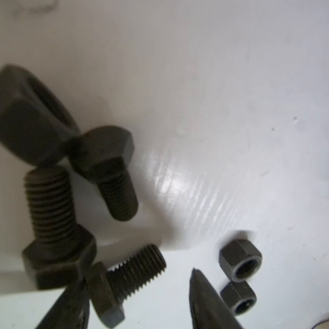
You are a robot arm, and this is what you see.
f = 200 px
Input: The black hexagonal nut @ (23, 114) — depth?
A) 1.5 inches
B) 0.6 inches
C) 0.9 inches
D) 0.4 inches
Output: A) 1.5 inches
Input: Camera distance of pixel (173, 258)?
A) 2.0 inches
B) 4.3 inches
Output: B) 4.3 inches
Input: How far is the white tabletop @ (257, 98) from me, looking through this camera?
A) 3.2 inches
B) 1.5 inches
Output: A) 3.2 inches
